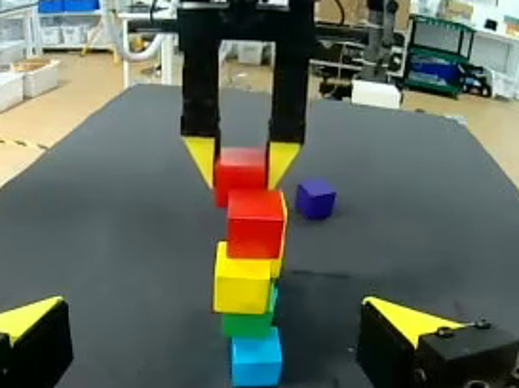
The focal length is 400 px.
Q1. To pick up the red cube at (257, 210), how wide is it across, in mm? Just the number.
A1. 29

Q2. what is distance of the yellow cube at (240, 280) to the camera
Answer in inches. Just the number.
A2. 8.3

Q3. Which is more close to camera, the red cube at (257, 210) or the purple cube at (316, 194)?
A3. red cube

